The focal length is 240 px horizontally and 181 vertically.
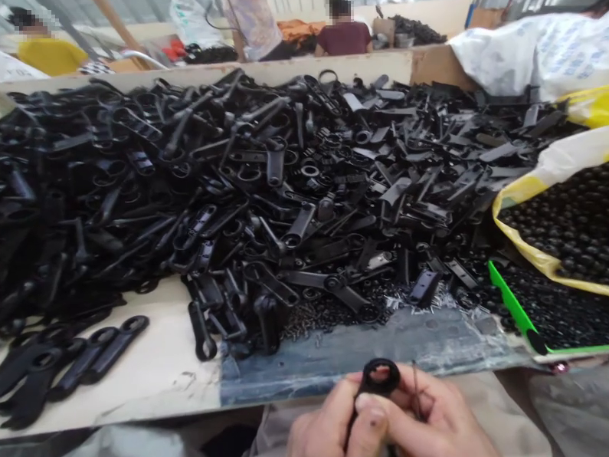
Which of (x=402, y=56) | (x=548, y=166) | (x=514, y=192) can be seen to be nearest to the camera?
(x=548, y=166)

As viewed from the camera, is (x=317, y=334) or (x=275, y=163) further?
(x=275, y=163)

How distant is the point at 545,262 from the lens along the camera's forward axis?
26.5 cm

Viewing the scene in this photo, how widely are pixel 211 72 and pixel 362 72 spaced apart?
0.278m

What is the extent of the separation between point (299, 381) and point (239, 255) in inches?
8.65

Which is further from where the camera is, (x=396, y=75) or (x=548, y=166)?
(x=396, y=75)

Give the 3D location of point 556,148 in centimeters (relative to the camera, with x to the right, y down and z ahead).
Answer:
(32.1, -13.4, 24.2)

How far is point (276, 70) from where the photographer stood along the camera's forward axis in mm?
445

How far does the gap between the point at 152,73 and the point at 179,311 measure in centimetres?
52.9

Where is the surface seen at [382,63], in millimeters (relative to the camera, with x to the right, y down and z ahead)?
(148, -414, 412)

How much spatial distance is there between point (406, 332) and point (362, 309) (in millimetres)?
65

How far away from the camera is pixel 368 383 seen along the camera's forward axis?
210 millimetres

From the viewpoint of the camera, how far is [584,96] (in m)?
0.305

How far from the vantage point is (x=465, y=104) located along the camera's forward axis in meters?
0.430

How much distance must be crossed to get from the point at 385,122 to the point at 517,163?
0.237 m

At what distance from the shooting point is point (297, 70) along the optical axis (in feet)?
1.426

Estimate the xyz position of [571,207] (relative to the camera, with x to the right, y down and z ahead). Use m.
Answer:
(0.404, -0.040, 0.291)

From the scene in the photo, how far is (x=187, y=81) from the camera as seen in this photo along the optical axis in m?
0.463

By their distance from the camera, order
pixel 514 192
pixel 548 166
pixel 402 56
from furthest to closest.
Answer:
1. pixel 402 56
2. pixel 514 192
3. pixel 548 166

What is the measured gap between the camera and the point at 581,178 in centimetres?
29.3

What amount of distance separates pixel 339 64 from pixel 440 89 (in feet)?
0.715

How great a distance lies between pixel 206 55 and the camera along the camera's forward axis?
6.410ft

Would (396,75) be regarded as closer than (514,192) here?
No
